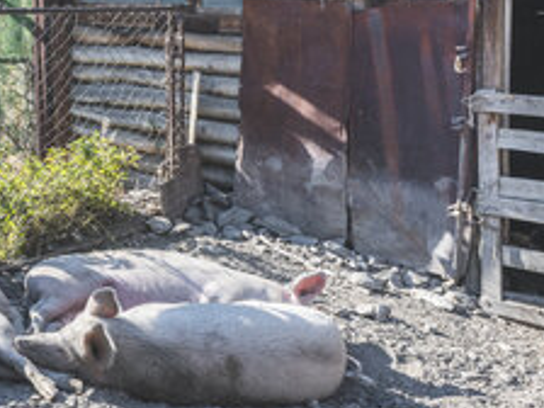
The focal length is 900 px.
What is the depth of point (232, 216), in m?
8.14
